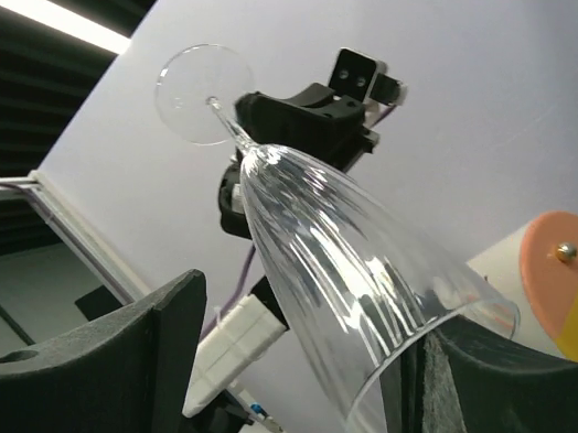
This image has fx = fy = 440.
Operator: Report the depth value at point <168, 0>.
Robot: 79.1 cm or so.
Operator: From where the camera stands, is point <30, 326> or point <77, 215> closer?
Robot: It looks like point <77, 215> is nearer.
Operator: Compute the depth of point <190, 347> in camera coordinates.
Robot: Maybe 12.8 cm.
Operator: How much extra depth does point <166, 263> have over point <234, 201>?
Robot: My estimate is 43.5 cm.
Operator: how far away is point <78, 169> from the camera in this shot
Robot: I'd say 89.3 cm.
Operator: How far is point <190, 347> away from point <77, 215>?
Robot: 87.9 cm
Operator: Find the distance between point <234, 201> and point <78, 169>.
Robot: Somewhere around 60.0 cm.
